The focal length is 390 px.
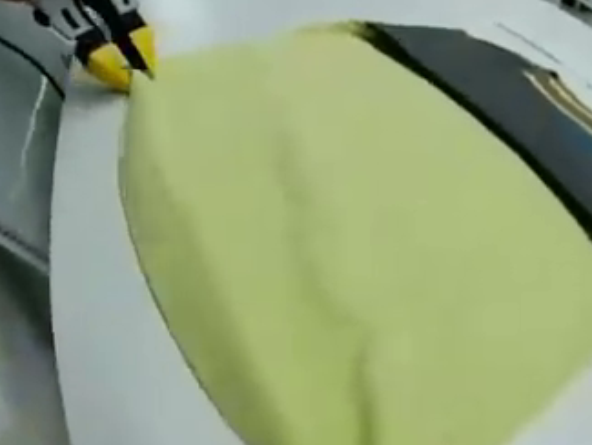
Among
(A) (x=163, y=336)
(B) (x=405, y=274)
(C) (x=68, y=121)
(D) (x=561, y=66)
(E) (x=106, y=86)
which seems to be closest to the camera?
(A) (x=163, y=336)

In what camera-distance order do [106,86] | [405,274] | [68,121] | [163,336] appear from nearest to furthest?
[163,336], [405,274], [68,121], [106,86]

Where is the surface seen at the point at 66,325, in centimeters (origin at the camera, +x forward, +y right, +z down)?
(14.2, -10.0, 3.9)

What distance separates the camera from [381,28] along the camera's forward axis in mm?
347

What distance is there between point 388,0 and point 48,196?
1.618ft

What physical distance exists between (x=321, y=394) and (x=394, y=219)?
0.092m

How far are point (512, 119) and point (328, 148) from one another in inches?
6.05

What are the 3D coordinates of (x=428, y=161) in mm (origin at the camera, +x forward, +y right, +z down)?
(214, 76, -38)

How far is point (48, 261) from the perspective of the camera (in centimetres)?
19.1

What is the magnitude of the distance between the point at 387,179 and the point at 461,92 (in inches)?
5.38

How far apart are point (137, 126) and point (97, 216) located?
0.267ft

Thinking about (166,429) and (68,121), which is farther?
(68,121)

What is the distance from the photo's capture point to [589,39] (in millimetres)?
608

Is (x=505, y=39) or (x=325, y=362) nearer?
(x=325, y=362)

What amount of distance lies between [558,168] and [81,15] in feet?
1.216

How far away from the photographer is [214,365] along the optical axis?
132mm

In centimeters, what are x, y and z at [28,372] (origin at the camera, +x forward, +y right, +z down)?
(17.9, -16.3, 8.0)

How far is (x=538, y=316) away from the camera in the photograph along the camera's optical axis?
0.146 metres

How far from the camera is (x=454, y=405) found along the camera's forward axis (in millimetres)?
120

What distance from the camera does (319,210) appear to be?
7.24 inches

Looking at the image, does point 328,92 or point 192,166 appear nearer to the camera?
point 192,166

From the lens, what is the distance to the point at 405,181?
0.658 feet

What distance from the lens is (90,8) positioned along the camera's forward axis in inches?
10.41
